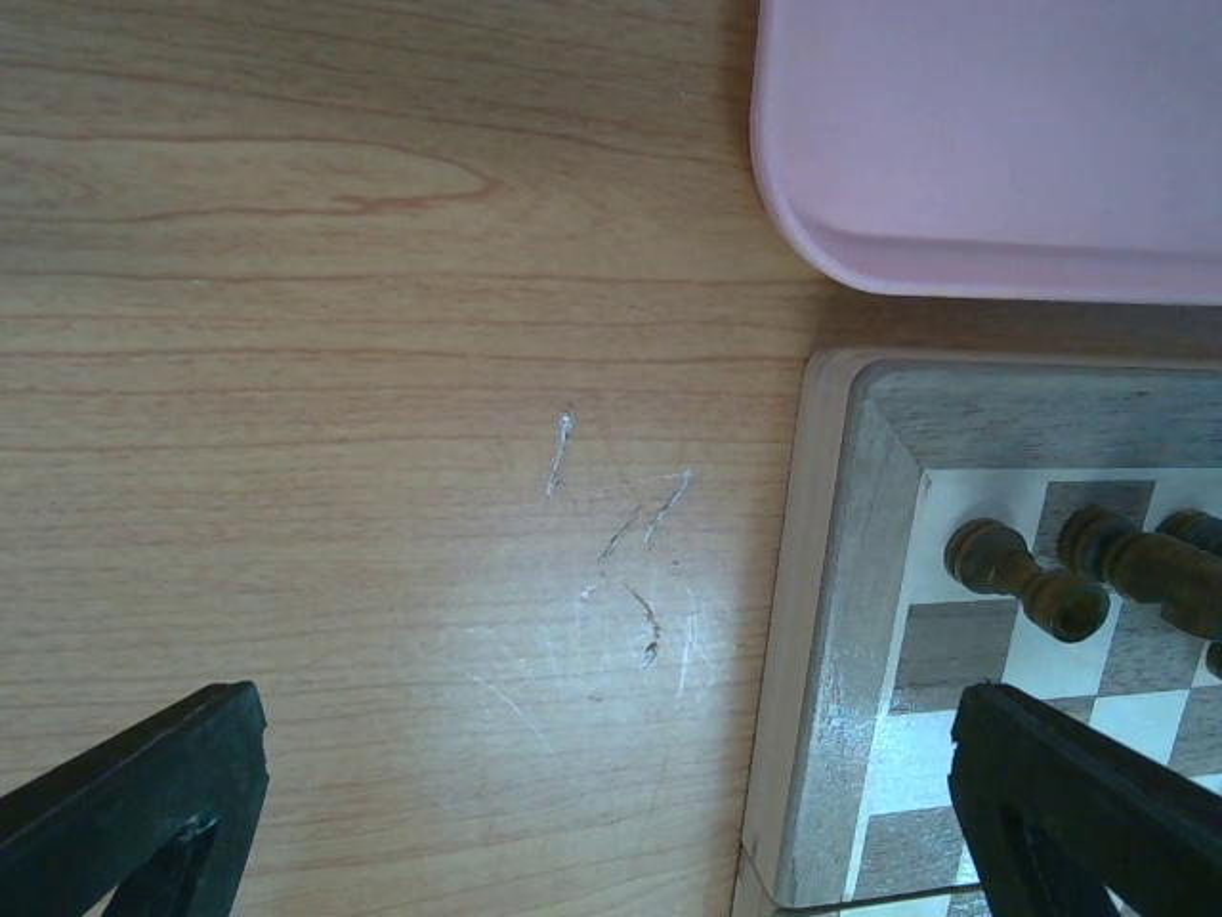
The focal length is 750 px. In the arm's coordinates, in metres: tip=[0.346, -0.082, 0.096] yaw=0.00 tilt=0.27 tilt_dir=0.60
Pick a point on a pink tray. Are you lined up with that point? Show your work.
Pink tray: pixel (951, 148)
Going straight down, the gripper lands at: (529, 512)
Offset right in the image ≈ 0.096 m
Offset up in the image ≈ 0.081 m
Image right, in the arm's axes = (cos(yaw), sin(yaw)) = (cos(0.00), sin(0.00)) = (1.000, 0.000)
Image up, in the arm's axes = (-sin(yaw), cos(yaw)) = (0.000, 1.000)
Move = offset right × image right + offset up × image up = 0.096 × (1.000, 0.000) + 0.081 × (0.000, 1.000) = (0.096, 0.081) m
New position = tip + move = (0.346, -0.082) + (0.096, 0.081) = (0.442, -0.001) m
Length of the move = √(0.096² + 0.081²) = 0.126 m
Lined up (within 0.02 m)? 0.126 ≥ 0.02, so no
